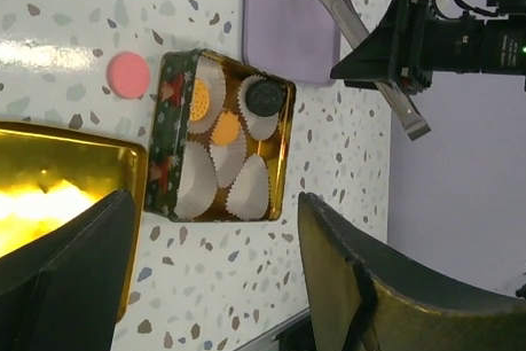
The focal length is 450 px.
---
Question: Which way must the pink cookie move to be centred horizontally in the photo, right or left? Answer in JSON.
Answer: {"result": "right"}

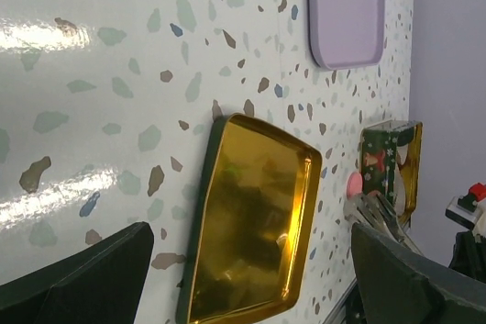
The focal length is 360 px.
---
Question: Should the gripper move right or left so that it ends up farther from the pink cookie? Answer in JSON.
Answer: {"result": "left"}

